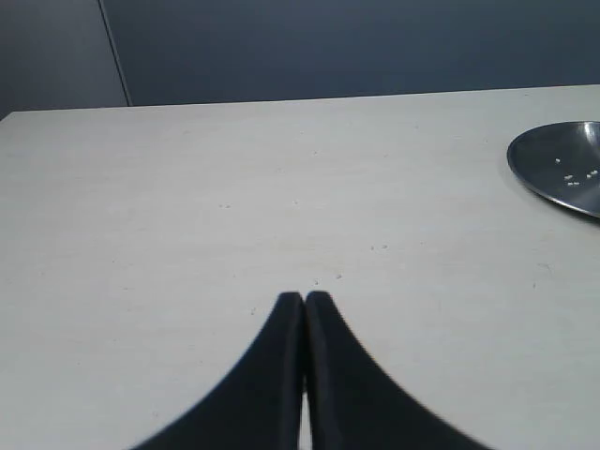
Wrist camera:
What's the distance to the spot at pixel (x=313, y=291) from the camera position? Relative to the camera, the spot at pixel (x=313, y=291) sits at a depth of 35.9 cm.
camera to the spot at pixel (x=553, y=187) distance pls From where the picture was taken, the spot at pixel (x=553, y=187) is about 46.0 cm away.
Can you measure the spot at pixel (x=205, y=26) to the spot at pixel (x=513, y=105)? Between the spot at pixel (x=205, y=26) and the spot at pixel (x=513, y=105), the distance is 53.3 cm.
